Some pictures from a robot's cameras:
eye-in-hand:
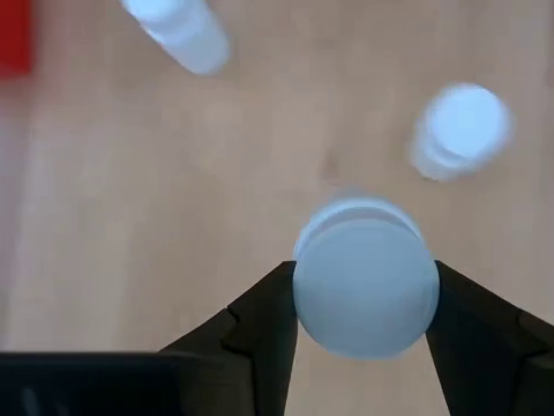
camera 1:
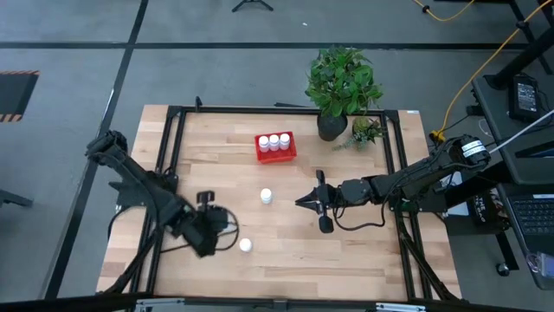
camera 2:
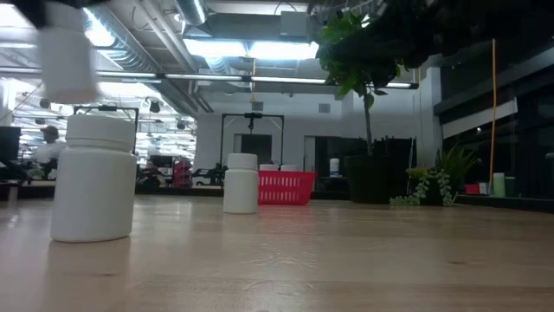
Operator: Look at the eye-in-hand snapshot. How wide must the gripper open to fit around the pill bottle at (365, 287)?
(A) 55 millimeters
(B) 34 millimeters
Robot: B
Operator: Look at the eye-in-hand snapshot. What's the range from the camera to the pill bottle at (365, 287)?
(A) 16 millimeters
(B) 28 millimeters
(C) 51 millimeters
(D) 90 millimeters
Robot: D
